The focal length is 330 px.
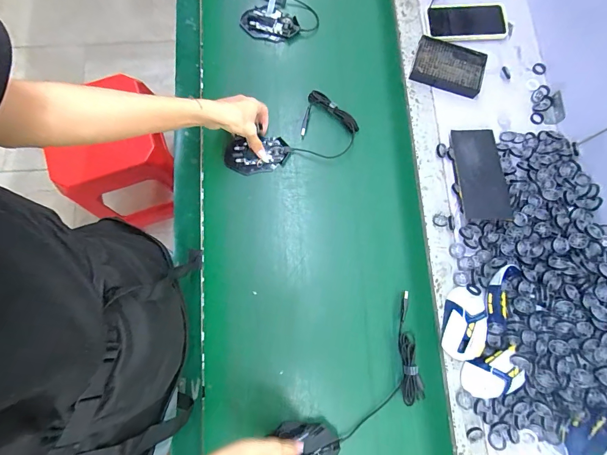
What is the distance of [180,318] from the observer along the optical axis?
0.450 meters

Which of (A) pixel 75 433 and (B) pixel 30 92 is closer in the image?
(A) pixel 75 433

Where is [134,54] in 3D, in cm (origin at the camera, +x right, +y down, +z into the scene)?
(-74.1, -75.9, 144.1)

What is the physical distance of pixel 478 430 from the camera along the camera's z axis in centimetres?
52.4

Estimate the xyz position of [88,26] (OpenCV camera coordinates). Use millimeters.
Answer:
(-949, -891, 1453)

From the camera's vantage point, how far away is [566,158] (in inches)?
23.39

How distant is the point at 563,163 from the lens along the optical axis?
59.4cm

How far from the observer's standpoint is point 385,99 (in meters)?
0.663

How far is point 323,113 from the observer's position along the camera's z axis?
625mm

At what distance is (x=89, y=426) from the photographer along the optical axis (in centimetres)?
32.2

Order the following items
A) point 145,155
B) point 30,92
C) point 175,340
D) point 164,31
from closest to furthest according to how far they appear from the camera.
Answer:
point 30,92, point 175,340, point 145,155, point 164,31

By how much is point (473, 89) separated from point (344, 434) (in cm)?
66.5

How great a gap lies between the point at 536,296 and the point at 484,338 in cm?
10.7

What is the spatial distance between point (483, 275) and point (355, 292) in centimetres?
22.2

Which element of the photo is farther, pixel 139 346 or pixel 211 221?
pixel 211 221

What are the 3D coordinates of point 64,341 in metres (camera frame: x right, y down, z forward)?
(-0.191, 0.091, 0.262)

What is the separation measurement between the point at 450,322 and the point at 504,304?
0.089 metres

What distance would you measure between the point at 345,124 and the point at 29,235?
0.507 m

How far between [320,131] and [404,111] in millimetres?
175

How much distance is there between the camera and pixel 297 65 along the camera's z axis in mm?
693

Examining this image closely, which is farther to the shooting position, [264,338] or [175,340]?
[264,338]

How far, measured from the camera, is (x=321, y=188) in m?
0.613

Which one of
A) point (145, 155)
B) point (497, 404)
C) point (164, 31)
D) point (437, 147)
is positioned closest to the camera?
point (497, 404)
